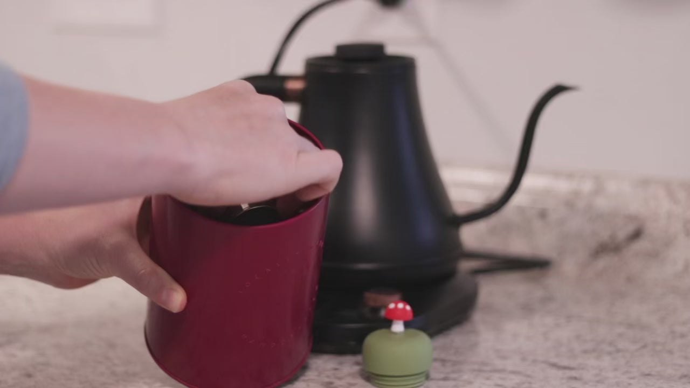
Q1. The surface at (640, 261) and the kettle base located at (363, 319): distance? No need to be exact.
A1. 31 centimeters.

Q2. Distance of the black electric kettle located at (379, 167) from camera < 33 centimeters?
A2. No.

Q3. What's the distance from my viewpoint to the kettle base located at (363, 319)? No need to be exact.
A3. 77 centimeters.

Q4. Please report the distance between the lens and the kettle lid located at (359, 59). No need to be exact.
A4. 82 centimeters.

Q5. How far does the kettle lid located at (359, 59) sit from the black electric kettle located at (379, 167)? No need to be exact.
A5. 8 centimeters.

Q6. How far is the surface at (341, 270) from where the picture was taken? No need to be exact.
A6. 80 centimeters.

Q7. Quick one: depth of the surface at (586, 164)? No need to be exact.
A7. 101 centimeters.

